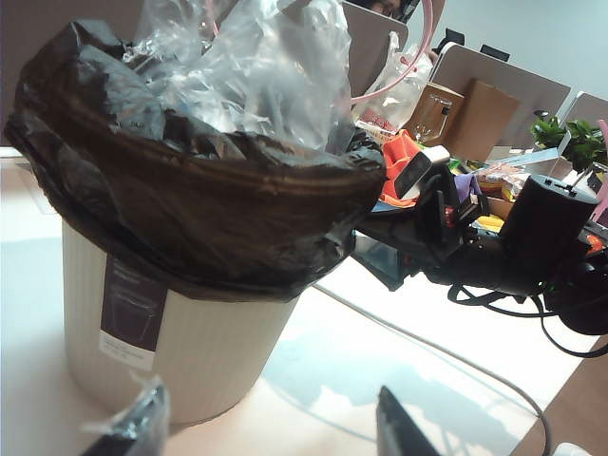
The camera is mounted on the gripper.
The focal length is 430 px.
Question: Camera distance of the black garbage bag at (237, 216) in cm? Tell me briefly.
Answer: 23.3 centimeters.

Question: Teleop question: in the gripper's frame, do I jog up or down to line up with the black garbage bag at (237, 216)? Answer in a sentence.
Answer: In the gripper's frame, the vertical direction toward the black garbage bag at (237, 216) is down.

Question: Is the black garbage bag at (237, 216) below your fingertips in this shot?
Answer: No.

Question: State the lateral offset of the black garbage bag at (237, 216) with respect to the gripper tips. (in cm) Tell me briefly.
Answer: For the black garbage bag at (237, 216): 3.2 centimeters left.

